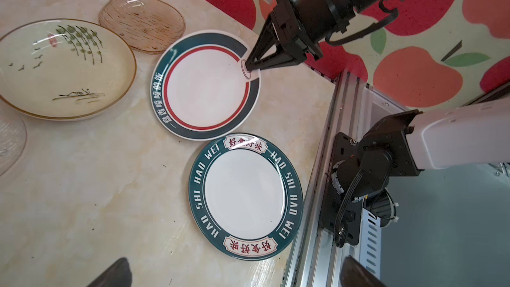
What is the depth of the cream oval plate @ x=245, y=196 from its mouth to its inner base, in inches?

0.5

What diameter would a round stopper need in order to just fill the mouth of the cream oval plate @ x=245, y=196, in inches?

6.4

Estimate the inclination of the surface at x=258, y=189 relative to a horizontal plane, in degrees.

1

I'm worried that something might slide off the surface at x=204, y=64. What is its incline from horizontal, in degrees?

27

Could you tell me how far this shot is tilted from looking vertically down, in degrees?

36

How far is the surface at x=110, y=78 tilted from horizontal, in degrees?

2

